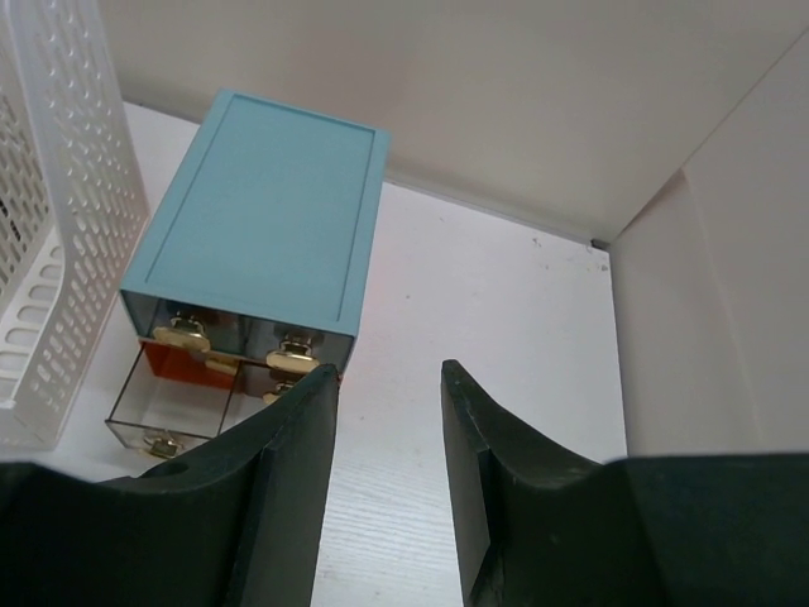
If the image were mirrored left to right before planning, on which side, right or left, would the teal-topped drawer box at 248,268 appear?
right
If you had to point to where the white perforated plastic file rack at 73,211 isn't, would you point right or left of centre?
right
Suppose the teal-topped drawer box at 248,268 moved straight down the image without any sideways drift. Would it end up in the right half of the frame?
no
